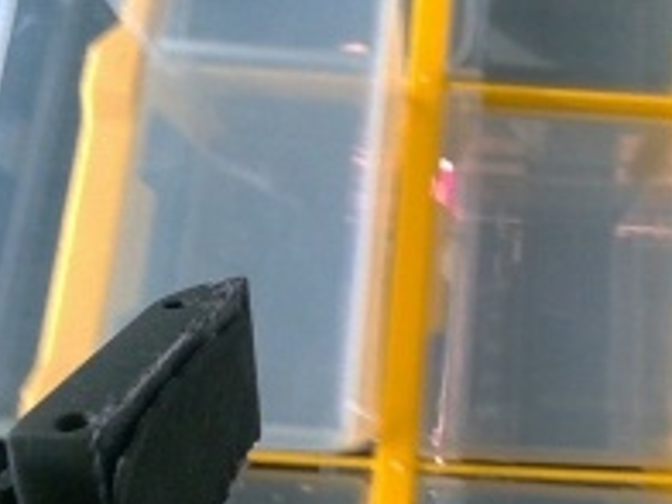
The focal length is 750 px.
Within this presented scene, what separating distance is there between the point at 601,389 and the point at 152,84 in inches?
6.53

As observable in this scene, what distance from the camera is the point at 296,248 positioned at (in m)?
0.226

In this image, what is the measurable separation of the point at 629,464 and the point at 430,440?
6.1 centimetres

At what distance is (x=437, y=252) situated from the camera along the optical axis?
8.97 inches

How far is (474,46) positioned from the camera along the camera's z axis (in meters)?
0.241

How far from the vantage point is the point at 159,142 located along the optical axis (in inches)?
9.45

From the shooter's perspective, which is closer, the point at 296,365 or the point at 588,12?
the point at 296,365

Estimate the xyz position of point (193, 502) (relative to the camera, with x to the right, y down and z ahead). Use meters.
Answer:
(-0.015, 0.027, 0.084)

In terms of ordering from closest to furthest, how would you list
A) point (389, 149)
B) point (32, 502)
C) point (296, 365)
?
1. point (32, 502)
2. point (296, 365)
3. point (389, 149)

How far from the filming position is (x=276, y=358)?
0.216 m

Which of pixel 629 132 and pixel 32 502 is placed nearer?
pixel 32 502

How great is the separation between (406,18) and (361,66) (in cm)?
3.5

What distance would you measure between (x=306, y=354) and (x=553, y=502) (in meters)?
0.084

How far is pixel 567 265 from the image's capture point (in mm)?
228

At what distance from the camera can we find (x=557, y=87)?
241 mm

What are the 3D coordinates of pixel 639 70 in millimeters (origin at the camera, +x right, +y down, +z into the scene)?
(103, -62, 240)

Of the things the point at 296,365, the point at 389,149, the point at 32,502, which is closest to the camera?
the point at 32,502

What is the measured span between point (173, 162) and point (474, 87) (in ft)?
0.317

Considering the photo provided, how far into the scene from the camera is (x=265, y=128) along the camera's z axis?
236 mm

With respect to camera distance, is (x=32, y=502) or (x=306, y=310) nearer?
(x=32, y=502)

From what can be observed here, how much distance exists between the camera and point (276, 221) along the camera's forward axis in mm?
229

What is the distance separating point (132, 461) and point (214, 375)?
0.019 meters

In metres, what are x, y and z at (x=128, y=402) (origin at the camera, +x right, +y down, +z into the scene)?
(-0.019, 0.014, 0.074)
